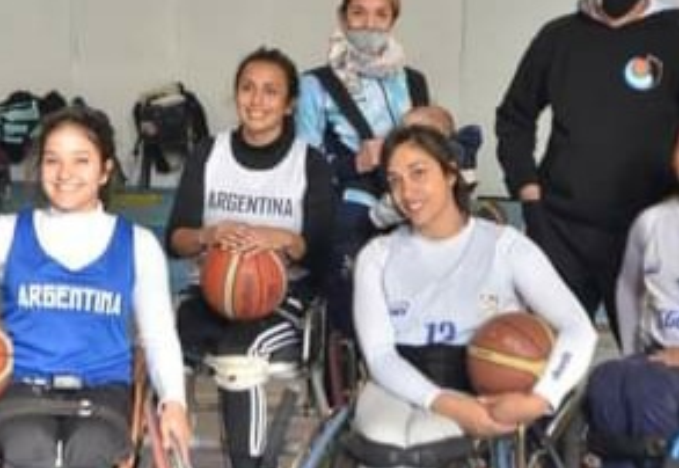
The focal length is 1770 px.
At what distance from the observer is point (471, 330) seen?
158 inches

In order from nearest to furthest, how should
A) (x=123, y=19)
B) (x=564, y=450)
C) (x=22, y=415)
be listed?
(x=22, y=415), (x=564, y=450), (x=123, y=19)

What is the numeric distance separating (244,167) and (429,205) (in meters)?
0.91

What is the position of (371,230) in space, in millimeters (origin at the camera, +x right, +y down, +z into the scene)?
(91, -10, 5073)

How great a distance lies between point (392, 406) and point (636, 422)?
2.06 ft

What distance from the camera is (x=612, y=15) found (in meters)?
4.75

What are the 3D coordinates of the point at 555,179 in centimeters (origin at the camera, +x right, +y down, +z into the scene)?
(57, -15, 480)

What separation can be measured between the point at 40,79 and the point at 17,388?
10263 millimetres

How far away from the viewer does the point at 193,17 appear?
44.9ft

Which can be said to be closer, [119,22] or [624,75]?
[624,75]

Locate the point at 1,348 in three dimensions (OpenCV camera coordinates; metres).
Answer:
(-0.73, 0.25, 3.79)

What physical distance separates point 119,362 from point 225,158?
1.03 m

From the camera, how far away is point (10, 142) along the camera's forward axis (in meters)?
13.3

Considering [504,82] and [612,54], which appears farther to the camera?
[504,82]

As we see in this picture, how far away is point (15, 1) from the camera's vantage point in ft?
44.6

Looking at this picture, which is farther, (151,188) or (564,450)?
(151,188)

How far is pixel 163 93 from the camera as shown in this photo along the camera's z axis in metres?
13.5

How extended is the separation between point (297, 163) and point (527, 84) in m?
0.67

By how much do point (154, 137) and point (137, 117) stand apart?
301 mm

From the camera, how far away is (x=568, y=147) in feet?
15.7

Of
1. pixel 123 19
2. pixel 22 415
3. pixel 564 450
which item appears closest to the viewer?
pixel 22 415

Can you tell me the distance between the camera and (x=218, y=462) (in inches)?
219

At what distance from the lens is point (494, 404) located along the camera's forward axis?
149 inches
